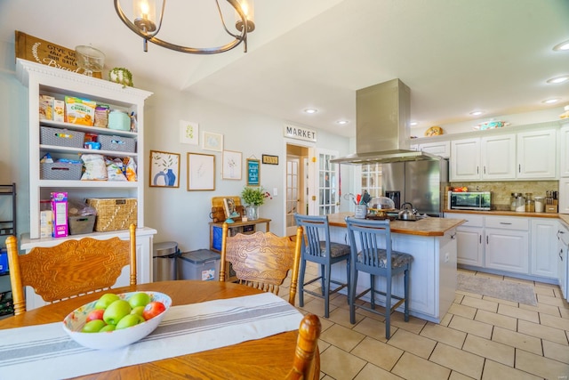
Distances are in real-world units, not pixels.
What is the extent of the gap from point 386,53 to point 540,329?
2.73m

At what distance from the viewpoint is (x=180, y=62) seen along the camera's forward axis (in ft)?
9.21

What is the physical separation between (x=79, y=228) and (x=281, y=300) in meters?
2.02

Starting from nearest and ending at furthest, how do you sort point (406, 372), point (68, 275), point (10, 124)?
point (68, 275), point (406, 372), point (10, 124)

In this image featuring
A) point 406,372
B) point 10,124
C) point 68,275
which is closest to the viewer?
point 68,275

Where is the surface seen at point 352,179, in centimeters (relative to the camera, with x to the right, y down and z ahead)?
(154, -24, 579)

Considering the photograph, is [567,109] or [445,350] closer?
[445,350]

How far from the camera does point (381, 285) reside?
2.67 m

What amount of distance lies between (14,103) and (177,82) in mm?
1432

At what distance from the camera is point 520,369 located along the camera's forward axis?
1.72 meters

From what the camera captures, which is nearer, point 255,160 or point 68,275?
point 68,275

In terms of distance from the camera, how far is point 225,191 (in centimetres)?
360

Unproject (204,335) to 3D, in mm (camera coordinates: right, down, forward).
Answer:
(-270, 492, 869)

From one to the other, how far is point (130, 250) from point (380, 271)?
1858 millimetres

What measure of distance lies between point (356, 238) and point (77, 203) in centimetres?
278

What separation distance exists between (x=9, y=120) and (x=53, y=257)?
5.72ft

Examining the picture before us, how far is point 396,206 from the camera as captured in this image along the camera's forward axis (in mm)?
4461

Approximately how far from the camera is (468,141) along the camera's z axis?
404cm

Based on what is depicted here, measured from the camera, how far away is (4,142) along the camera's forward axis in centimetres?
212

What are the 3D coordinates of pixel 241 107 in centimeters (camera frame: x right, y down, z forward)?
(-63, -120, 373)

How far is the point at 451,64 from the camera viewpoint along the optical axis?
7.83 feet

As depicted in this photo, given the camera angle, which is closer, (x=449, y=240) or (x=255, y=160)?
(x=449, y=240)

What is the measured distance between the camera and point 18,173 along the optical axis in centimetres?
218
